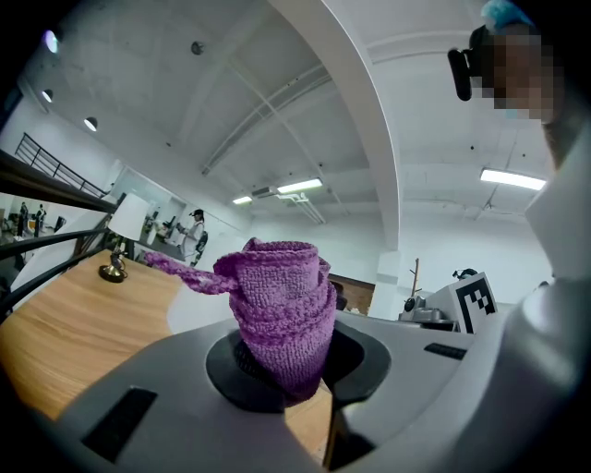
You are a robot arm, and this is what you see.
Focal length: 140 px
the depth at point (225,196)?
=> Close to 5.79 m.
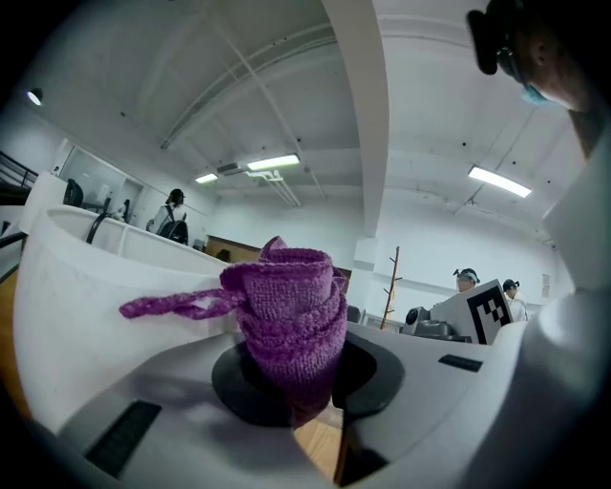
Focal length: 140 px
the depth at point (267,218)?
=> Close to 4.25 m.
